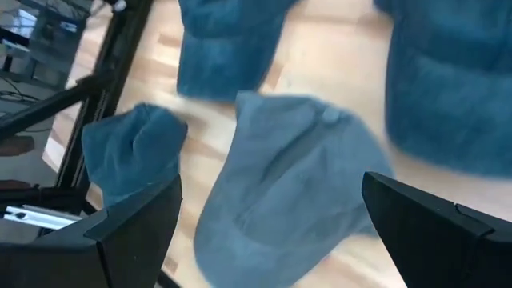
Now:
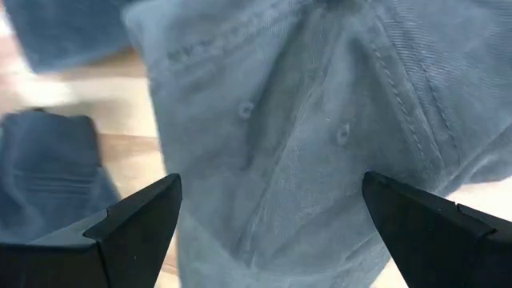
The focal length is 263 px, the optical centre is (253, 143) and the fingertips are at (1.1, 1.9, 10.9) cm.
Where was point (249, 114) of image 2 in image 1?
[275, 159]
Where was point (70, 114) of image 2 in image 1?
[180, 119]
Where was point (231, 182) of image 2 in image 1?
[249, 187]
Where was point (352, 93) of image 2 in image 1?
[315, 165]
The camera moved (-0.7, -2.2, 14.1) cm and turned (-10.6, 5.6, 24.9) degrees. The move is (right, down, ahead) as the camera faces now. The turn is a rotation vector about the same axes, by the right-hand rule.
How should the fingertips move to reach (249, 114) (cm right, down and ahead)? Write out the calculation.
In image 1: (275, 159)
Lens distortion: small
With the camera's turn undone = (275, 159) rotated by (10.6, -5.6, -24.9) degrees = (244, 106)
Shift in y = 106 - 114 = -8 px, too small to triangulate
Depth by eye ≈ 12.0 cm
Right of the camera = (x - centre x) * depth / focal length = (249 - 253) * 12.0 / 263 = -0.2 cm
Down from the camera = (y - centre y) * depth / focal length = (114 - 143) * 12.0 / 263 = -1.3 cm
Offset = (right, down, depth) - fingertips = (-0.2, -1.3, 12.0) - (1.1, 1.9, 10.9) = (-1.3, -3.2, 1.1) cm
Between the fingers? no
